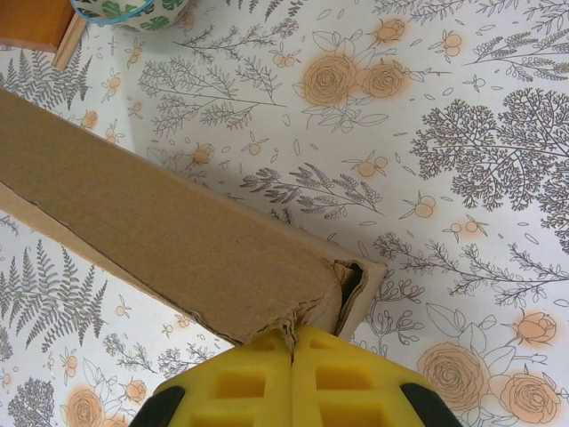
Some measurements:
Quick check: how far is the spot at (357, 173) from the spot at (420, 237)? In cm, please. 6.1cm
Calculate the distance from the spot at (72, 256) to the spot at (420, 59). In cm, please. 33.9cm
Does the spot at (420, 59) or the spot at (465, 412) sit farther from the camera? the spot at (420, 59)
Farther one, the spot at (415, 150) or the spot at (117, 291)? the spot at (117, 291)
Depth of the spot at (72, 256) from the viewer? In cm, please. 32.0cm
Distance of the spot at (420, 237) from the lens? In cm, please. 22.8cm
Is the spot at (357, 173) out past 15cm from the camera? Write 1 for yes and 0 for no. 1
